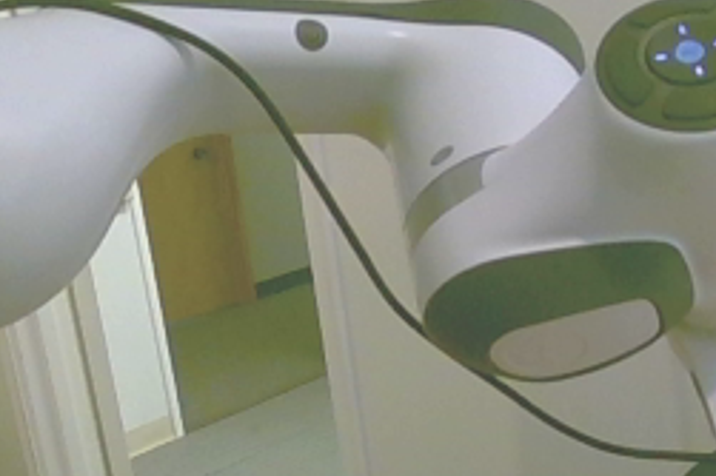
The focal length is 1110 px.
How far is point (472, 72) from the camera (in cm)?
47.3
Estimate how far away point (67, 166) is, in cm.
37.1
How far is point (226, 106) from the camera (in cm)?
47.1
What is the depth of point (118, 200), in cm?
40.8
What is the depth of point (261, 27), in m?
0.456
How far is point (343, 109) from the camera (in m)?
0.496
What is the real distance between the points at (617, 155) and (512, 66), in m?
0.095
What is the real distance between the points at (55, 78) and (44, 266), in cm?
6.4
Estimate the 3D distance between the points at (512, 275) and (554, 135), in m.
0.055
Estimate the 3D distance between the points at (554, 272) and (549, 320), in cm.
1.9
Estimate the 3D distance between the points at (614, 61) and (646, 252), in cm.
7.2
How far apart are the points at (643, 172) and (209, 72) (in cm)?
17.8
